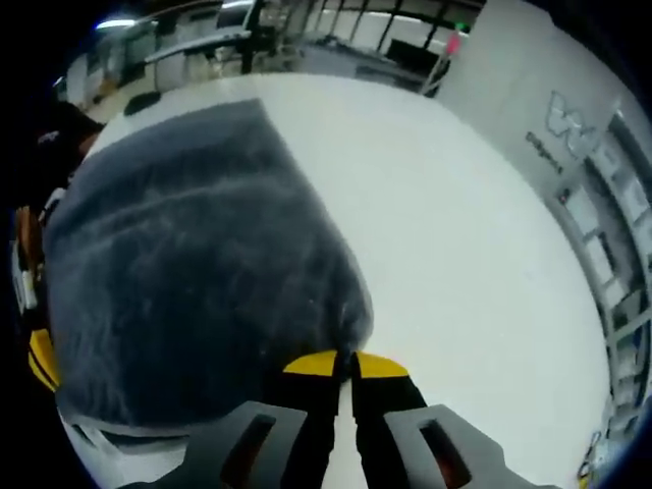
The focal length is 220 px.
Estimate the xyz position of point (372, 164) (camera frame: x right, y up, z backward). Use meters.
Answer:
(0.041, 0.105, -0.244)

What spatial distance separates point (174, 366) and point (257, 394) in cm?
5.2

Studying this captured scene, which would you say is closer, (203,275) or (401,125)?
(203,275)

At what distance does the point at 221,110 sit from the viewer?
22.6 centimetres

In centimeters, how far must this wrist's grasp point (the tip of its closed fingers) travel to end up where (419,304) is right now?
6.2

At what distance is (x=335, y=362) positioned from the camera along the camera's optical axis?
0.085 m

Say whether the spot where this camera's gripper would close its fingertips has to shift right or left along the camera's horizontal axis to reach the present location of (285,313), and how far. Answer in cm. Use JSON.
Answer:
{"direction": "left", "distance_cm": 4.2}

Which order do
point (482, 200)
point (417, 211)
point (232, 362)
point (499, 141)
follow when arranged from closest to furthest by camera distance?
1. point (232, 362)
2. point (417, 211)
3. point (482, 200)
4. point (499, 141)

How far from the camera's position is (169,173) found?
14.2 centimetres

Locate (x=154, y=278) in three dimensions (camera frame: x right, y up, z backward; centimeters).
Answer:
(-12.2, -1.8, -10.3)

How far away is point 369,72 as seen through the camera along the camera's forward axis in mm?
1572

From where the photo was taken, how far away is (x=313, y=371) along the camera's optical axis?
7.8 centimetres

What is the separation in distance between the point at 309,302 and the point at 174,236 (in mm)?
107

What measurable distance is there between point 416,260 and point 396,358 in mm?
87

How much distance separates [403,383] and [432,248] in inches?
5.90

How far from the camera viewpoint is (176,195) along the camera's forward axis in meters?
0.135

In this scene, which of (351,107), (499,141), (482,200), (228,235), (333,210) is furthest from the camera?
(499,141)

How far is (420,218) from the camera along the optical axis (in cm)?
21.3

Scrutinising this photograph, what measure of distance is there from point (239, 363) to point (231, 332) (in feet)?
0.060

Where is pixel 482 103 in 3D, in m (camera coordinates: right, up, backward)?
(1.619, 1.663, -1.581)

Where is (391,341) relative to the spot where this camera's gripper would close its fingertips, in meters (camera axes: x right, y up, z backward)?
(0.025, -0.007, -0.008)

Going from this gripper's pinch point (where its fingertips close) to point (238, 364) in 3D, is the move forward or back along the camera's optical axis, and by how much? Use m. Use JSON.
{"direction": "back", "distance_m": 0.030}

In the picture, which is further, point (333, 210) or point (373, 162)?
point (373, 162)

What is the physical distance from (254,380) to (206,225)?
0.107 metres

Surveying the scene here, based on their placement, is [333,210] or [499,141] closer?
[333,210]

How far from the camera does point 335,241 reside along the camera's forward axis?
15.9cm

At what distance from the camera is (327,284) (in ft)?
0.443
